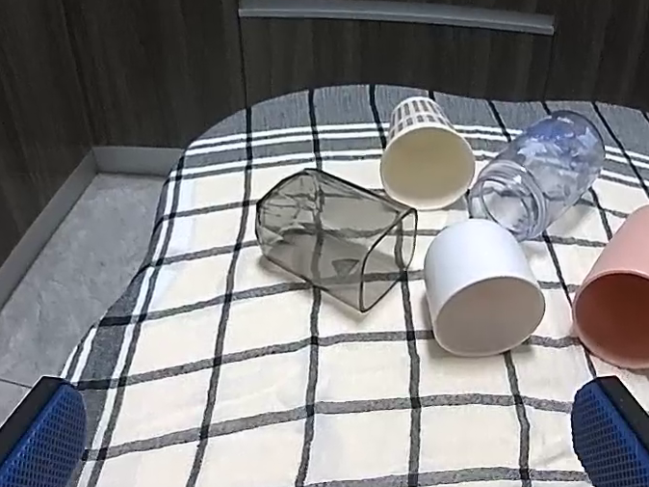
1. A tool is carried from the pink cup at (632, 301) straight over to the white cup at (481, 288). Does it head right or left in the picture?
left
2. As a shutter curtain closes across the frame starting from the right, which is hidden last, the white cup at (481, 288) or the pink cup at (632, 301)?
the white cup
